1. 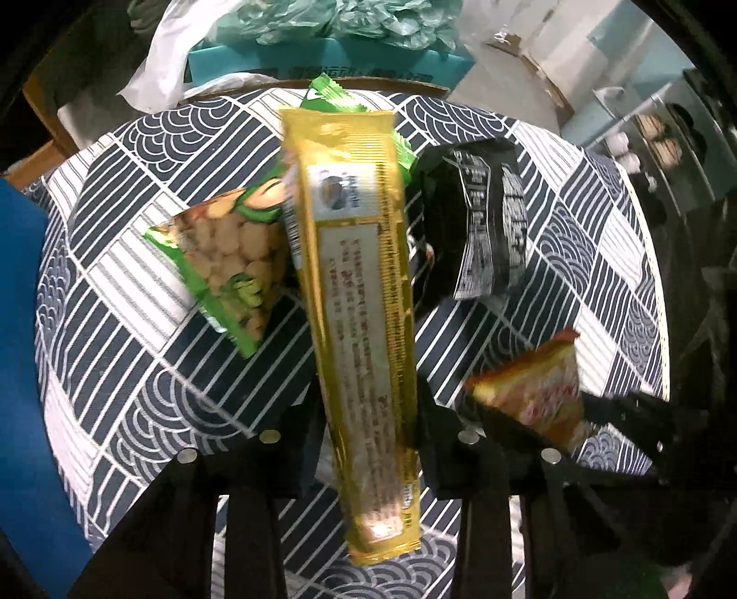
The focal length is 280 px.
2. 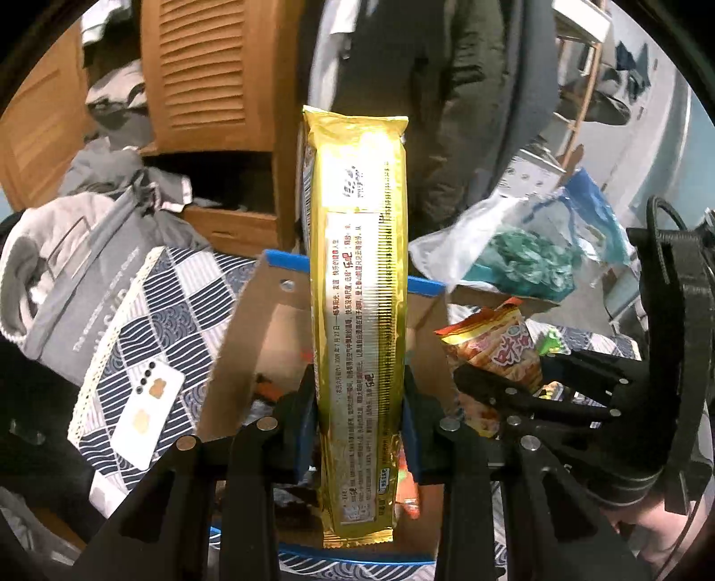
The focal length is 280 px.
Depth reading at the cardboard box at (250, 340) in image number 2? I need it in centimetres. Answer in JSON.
{"answer_cm": 30.9}

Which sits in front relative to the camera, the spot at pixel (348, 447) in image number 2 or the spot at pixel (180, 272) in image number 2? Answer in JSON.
{"answer": "spot at pixel (348, 447) in image number 2"}

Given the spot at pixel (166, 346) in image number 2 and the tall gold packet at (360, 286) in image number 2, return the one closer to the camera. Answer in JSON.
{"answer": "tall gold packet at (360, 286) in image number 2"}

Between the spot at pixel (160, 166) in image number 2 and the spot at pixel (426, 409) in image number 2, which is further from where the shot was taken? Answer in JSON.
{"answer": "spot at pixel (160, 166) in image number 2"}

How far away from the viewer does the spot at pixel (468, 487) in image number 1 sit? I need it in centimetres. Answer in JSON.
{"answer_cm": 6.1}

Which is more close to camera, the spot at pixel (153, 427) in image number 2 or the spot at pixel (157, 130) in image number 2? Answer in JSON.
{"answer": "spot at pixel (153, 427) in image number 2"}

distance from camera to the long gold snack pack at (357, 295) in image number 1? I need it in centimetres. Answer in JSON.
{"answer_cm": 8.4}

